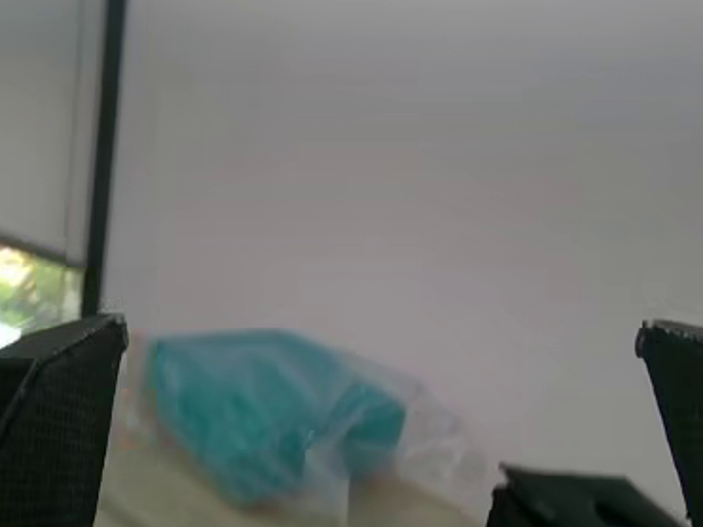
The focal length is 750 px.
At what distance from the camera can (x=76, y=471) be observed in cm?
8.0

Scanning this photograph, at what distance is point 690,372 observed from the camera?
9.5 centimetres

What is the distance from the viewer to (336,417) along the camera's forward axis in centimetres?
61.9

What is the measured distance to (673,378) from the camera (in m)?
0.10

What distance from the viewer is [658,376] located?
10.3 centimetres

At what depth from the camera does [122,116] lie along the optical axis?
1097 mm

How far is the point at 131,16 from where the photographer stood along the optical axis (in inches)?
41.71

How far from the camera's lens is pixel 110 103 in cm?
109.5

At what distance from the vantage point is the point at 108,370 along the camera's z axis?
0.301 feet
